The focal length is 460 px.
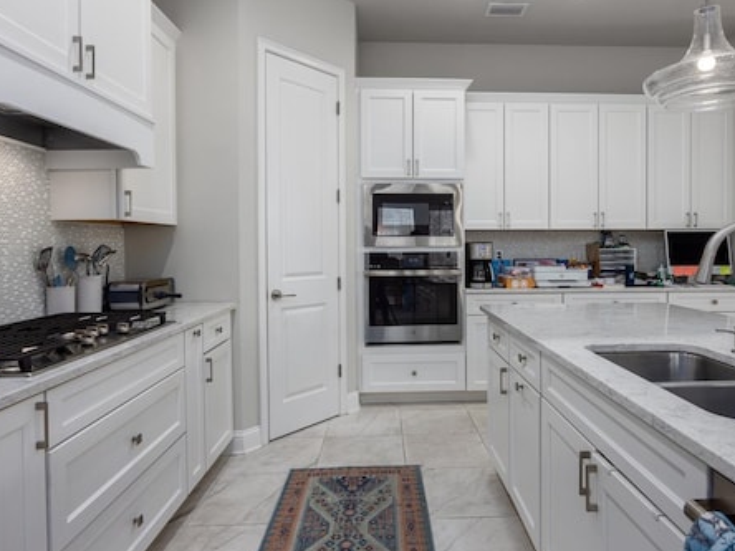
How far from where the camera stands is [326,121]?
3.21 meters

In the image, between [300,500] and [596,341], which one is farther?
[300,500]

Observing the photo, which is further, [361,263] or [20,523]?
[361,263]

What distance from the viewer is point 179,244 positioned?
9.37 ft

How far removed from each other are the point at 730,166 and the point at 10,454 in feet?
16.0

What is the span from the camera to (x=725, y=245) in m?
3.75

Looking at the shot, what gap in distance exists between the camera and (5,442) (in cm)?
116

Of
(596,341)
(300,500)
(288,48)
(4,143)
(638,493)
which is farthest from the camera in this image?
(288,48)

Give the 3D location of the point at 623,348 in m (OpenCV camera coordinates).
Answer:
(0.86, 0.24, 1.48)

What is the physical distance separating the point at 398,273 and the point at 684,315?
1.91 m

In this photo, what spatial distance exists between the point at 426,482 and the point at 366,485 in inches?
12.3

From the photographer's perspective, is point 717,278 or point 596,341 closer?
point 596,341

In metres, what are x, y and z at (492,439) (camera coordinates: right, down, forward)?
(0.65, 0.84, 2.36)

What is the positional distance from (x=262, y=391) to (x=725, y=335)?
243cm

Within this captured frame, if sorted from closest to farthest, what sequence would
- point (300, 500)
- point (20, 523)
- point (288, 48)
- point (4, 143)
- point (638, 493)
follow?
1. point (638, 493)
2. point (20, 523)
3. point (4, 143)
4. point (300, 500)
5. point (288, 48)

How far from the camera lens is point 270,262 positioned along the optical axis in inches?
116

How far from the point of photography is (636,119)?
369 centimetres

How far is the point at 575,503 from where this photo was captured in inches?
52.2

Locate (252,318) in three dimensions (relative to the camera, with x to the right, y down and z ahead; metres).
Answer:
(-0.69, 0.26, 2.89)

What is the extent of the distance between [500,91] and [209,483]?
12.4 feet

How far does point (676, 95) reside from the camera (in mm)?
1945

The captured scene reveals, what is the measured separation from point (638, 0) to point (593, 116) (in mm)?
882

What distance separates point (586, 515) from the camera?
125 cm
